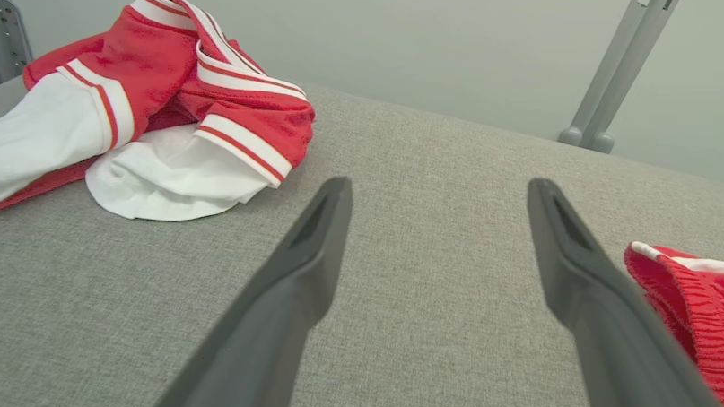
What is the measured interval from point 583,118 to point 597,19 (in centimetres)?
16.3

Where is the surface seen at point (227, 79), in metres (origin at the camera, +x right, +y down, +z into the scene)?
(-0.081, -0.076, 0.275)

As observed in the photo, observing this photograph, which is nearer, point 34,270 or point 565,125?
point 34,270

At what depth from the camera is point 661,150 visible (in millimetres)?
683

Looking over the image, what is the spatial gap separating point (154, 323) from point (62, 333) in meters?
0.04

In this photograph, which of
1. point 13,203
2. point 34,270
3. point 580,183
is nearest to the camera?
point 34,270

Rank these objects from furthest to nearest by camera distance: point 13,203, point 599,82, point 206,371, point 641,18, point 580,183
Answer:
1. point 599,82
2. point 641,18
3. point 580,183
4. point 13,203
5. point 206,371

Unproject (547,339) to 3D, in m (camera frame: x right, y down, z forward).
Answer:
(0.100, 0.073, 0.229)

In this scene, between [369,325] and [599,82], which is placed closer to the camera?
[369,325]

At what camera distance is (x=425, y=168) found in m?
0.33

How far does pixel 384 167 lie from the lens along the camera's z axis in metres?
0.32

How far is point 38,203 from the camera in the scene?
258 mm

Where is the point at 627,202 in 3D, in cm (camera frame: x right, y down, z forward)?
(21.8, 0.0, 33.4)

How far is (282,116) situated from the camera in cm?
26.4

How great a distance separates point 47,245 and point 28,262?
12mm

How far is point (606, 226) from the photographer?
0.995ft

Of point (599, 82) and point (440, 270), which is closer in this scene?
point (440, 270)

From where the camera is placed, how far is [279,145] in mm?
262

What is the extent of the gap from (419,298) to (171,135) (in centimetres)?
18.3

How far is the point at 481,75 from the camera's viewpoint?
0.65 m

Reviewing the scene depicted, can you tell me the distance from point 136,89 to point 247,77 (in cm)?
6.5

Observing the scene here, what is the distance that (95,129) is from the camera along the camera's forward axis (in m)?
0.26

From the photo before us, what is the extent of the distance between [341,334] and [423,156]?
166mm
